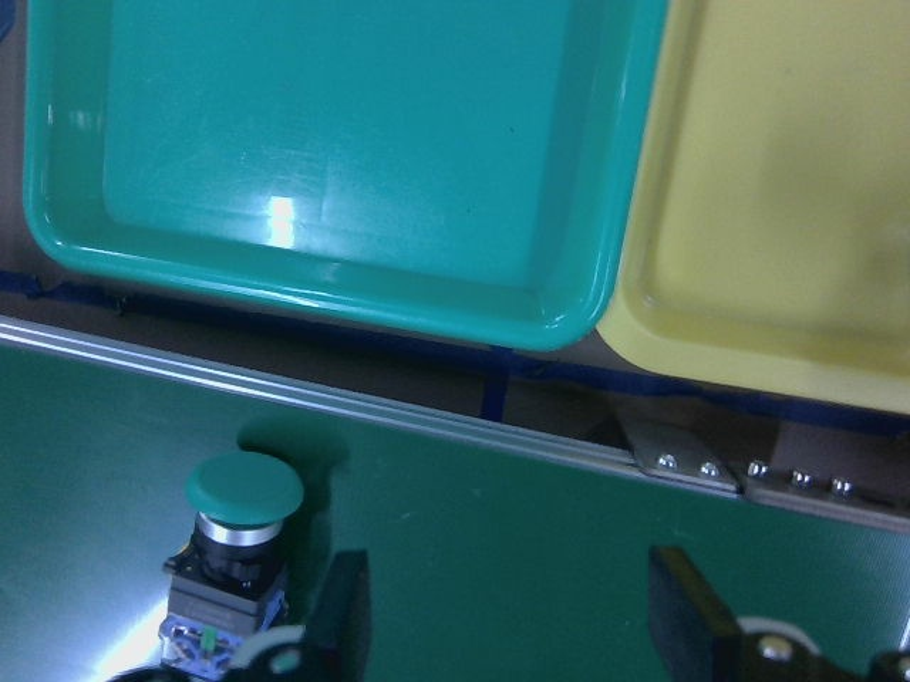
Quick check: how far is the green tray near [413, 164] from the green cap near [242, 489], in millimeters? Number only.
146
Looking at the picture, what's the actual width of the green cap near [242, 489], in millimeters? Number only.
27
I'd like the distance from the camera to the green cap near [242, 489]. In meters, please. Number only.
0.235
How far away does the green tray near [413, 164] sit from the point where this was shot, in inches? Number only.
11.0
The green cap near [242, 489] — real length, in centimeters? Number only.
3.9
